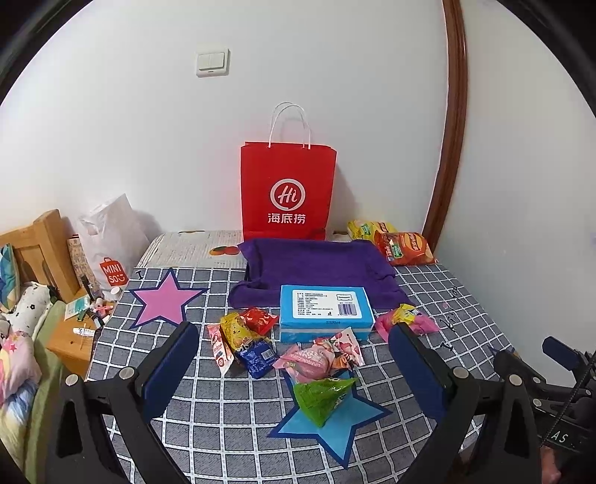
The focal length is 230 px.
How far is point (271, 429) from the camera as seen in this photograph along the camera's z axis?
23.8 cm

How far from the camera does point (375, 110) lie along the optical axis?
0.554 meters

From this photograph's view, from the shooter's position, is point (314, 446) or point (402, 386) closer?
point (314, 446)

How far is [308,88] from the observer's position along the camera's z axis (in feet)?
1.646

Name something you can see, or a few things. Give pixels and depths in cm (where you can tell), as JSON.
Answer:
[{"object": "light-blue cardboard box", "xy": [326, 311], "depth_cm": 36.3}, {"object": "wooden nightstand", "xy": [71, 335]}, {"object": "loose snack packets", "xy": [257, 344], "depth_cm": 34.2}]

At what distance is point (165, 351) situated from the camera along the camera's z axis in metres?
0.076

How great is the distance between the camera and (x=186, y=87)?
44.2 centimetres

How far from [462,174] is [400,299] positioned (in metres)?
0.561

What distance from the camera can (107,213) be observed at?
1.465 feet

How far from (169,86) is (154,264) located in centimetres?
49.8

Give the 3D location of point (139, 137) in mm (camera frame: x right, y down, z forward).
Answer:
(-450, -355, 487)

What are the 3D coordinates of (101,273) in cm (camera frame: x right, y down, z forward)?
(-59.9, 4.5, 52.7)

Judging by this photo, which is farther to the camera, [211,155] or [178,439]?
[211,155]

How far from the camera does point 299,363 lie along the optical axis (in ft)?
0.913

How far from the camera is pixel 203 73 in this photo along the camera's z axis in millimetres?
428

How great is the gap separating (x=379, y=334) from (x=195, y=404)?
338 mm

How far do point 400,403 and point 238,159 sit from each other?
673 millimetres

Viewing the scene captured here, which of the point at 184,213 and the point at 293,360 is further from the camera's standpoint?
the point at 184,213
